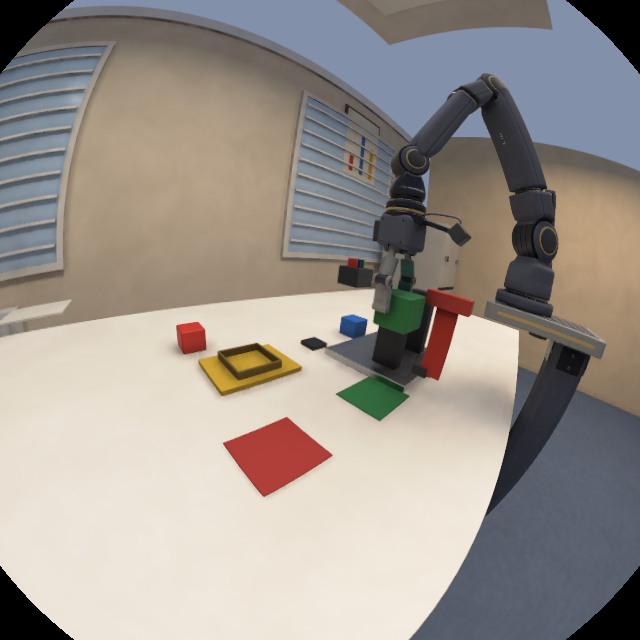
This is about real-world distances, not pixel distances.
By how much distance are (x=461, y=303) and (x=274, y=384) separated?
13.91 inches

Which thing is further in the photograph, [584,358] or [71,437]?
[584,358]

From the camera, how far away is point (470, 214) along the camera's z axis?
264.8 centimetres

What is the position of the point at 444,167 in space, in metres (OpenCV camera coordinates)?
(1.814, -2.222, 2.733)

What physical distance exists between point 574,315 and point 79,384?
12.735 feet

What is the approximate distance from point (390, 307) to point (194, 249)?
1643 mm

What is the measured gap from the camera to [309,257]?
2280 mm

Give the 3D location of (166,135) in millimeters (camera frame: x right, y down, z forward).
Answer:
(-1046, -1257, 1081)

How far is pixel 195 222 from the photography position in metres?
1.485

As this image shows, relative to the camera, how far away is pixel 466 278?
2.870 metres

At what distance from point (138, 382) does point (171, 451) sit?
195 millimetres

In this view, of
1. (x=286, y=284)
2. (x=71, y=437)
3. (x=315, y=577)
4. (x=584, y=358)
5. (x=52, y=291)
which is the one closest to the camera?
(x=315, y=577)

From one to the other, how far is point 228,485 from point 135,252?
1.649 metres

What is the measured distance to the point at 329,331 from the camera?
2.449 feet

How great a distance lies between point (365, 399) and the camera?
416 mm

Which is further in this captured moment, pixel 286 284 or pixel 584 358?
pixel 286 284

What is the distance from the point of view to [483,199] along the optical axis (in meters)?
2.460

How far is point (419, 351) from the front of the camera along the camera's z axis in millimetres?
593

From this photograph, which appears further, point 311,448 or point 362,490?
point 311,448

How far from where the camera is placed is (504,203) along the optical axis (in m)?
2.261

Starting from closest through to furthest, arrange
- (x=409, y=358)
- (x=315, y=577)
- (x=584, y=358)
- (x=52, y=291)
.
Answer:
(x=315, y=577) < (x=584, y=358) < (x=409, y=358) < (x=52, y=291)

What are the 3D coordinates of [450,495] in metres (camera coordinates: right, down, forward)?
(0.163, 0.219, 0.217)

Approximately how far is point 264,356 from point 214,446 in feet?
0.854
